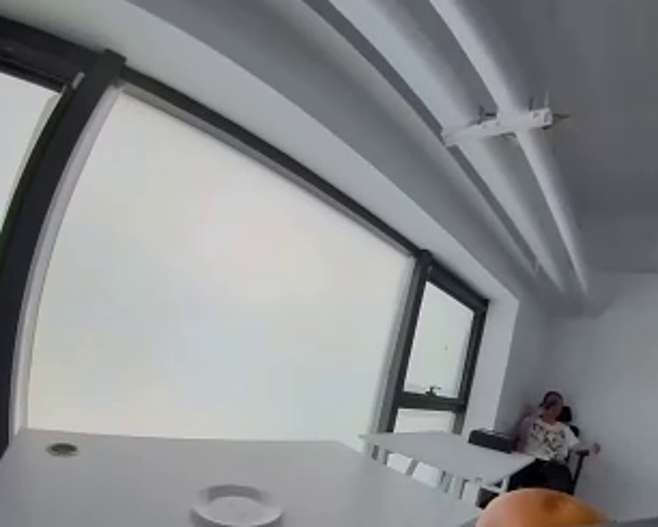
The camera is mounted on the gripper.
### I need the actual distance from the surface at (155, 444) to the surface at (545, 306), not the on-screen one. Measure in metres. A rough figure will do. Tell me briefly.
Looks like 3.1 m.

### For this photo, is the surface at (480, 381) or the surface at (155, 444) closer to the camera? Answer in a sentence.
I'd say the surface at (155, 444).

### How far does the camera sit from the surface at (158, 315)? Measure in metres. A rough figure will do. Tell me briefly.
1.1 m from the camera.

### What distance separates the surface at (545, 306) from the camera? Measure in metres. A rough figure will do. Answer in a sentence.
The camera is 2.6 m from the surface at (545, 306).

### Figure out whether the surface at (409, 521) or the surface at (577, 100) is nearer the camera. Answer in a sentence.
That would be the surface at (409, 521).

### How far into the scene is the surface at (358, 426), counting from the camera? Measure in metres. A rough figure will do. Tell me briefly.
Roughly 1.6 m.

